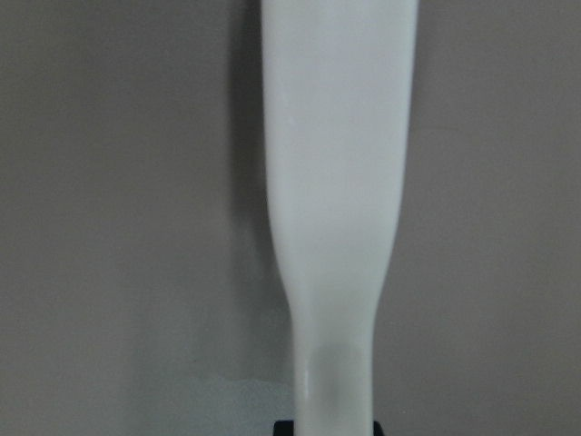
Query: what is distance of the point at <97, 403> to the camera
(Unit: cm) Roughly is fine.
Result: ~26 centimeters
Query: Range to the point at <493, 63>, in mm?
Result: ~203 millimeters
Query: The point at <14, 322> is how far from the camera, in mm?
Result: ~236 millimeters
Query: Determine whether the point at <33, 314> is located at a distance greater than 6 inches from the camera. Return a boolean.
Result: True
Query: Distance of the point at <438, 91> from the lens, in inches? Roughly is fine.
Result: ~8 inches
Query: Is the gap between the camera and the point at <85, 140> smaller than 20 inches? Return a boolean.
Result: True
